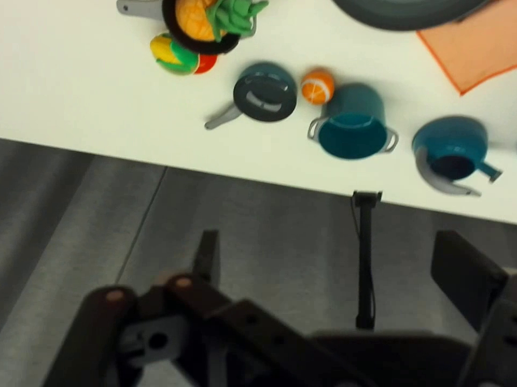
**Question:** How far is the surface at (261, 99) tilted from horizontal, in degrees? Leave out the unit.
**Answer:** 5

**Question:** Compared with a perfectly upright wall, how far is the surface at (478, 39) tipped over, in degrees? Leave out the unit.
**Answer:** 88

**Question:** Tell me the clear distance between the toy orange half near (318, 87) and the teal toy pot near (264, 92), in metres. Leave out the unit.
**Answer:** 0.012

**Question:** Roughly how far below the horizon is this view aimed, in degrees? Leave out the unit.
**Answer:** 36

